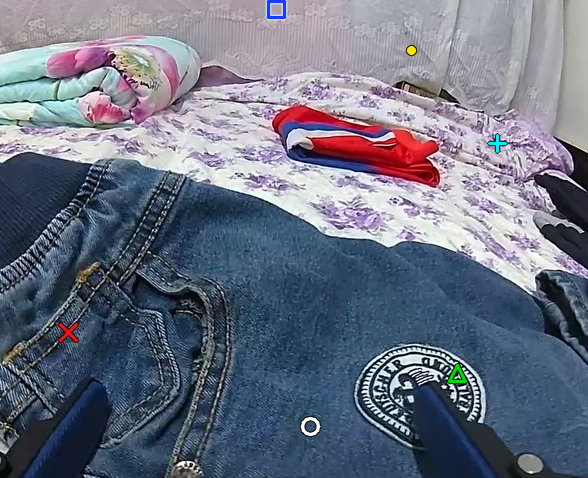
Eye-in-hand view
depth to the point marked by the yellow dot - 77.1 cm
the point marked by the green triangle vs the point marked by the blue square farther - the point marked by the blue square
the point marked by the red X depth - 10.1 cm
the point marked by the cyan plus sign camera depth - 80.5 cm
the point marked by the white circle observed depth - 10.3 cm
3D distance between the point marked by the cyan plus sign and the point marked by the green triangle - 86.3 cm
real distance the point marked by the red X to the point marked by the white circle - 8.3 cm
